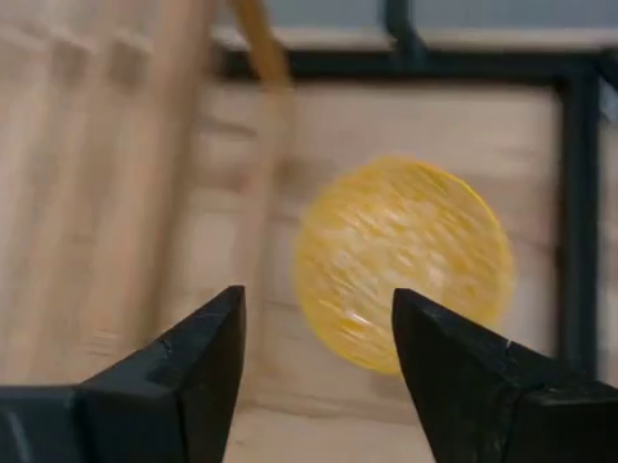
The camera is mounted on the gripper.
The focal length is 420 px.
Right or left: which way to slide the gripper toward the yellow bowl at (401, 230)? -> Right.
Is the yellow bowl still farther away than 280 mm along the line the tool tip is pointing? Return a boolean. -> False
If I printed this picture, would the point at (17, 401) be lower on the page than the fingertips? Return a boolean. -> True.
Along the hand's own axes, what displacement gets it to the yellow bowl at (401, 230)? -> 70 mm right, 43 mm down and 174 mm forward.
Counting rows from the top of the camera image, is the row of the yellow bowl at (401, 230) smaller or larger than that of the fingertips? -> Smaller.
